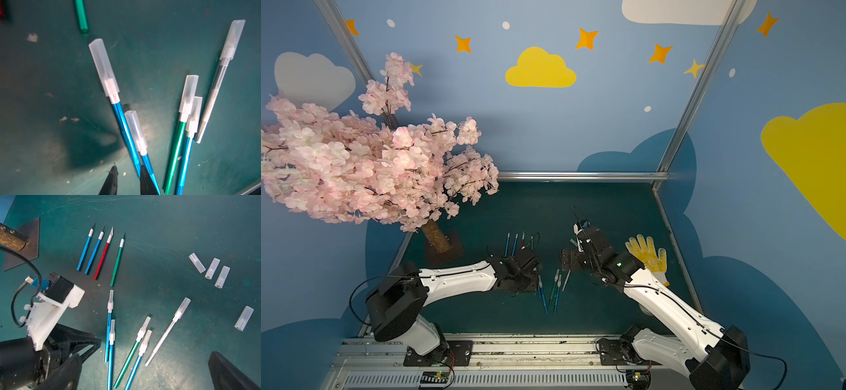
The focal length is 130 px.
The camera is separated from the dark green table mat at pixel [177, 209] by 297 millimetres.
The camera is separated from the artificial tree at pixel [23, 246] by 456 millimetres.
The camera is separated from the surface at [253, 201] by 241 millimetres.
